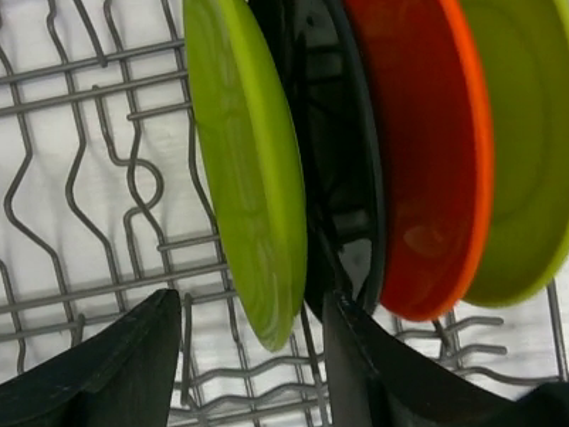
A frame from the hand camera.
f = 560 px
* **the spot at pixel (2, 375) range from camera (cm):** 29.2
* **the spot at pixel (58, 361) depth (from camera) (cm):** 9.3
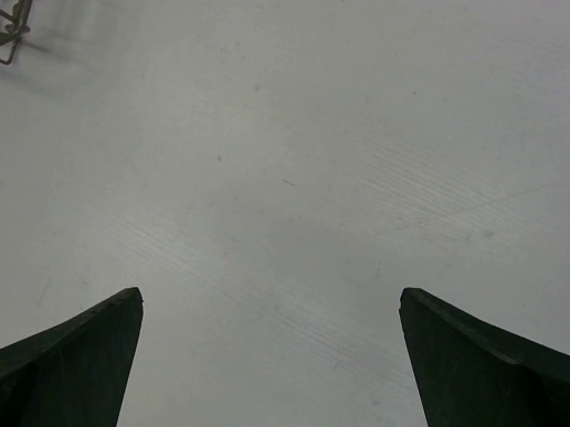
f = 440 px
* **the spot at pixel (535, 170) range from camera (cm):** 30.2
* **the spot at pixel (204, 377) depth (from camera) (cm):** 35.1
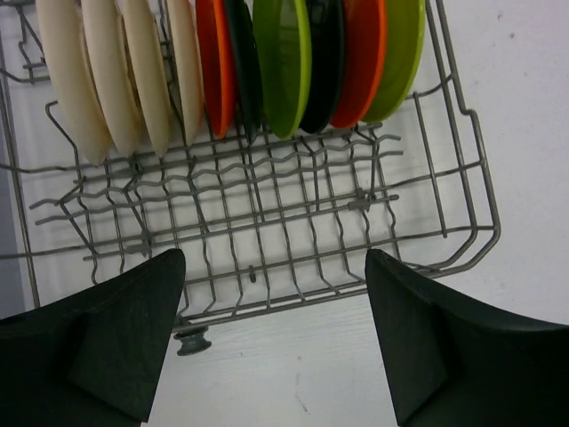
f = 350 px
* **the spot at pixel (30, 133) range from camera (cm):** 36.5
* **the spot at pixel (74, 302) depth (from camera) (cm):** 8.8
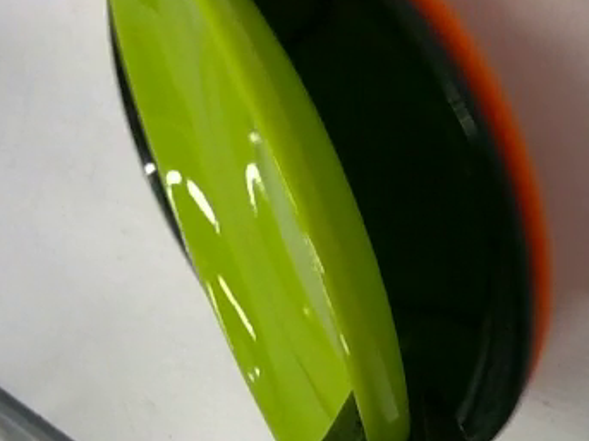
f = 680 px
* **the spot at pixel (516, 124) range from camera (cm):** 14.7
* **the spot at pixel (200, 321) depth (from camera) (cm):** 29.3
